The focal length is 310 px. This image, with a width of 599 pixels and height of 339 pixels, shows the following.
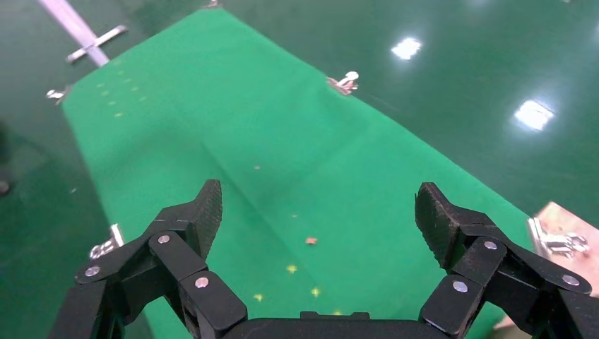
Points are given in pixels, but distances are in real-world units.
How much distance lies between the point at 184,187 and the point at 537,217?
621 mm

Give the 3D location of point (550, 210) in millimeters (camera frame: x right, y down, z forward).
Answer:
(384, 57, 470)

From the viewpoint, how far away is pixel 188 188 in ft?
2.023

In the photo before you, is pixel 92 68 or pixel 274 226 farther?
pixel 92 68

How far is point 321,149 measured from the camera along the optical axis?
23.58 inches

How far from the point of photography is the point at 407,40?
0.677m

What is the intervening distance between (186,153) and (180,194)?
97mm

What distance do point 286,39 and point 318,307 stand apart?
0.608 meters

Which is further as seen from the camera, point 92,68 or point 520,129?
point 92,68

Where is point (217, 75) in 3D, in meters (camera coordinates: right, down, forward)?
(-0.205, -0.237, 0.748)

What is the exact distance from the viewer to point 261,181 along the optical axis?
1.949 ft

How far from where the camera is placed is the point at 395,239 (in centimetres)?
49.6

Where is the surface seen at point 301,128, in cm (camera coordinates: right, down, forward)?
(-0.1, -9.0, 63.0)

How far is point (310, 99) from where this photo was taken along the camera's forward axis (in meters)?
0.659

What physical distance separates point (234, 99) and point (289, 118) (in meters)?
0.147

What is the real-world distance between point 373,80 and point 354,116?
0.099 m

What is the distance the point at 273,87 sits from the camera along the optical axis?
0.699 metres

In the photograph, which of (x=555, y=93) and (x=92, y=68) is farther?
(x=92, y=68)

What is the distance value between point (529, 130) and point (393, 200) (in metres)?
0.270

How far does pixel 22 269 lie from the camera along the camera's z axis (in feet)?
1.995

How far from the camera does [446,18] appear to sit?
68.3 centimetres
